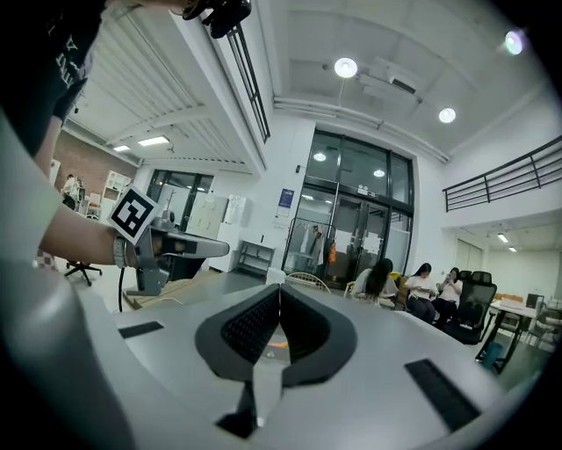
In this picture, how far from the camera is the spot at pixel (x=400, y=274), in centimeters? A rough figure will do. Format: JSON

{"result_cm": 274}

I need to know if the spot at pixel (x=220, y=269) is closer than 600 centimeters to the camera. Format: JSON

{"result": true}

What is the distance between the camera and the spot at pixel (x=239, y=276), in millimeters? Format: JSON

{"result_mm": 2571}

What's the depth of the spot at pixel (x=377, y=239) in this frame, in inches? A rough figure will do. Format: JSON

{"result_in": 120}

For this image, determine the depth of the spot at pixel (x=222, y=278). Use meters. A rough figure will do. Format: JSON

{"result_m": 2.34}

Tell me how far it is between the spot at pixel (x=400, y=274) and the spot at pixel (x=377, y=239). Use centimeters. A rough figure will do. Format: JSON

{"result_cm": 123}

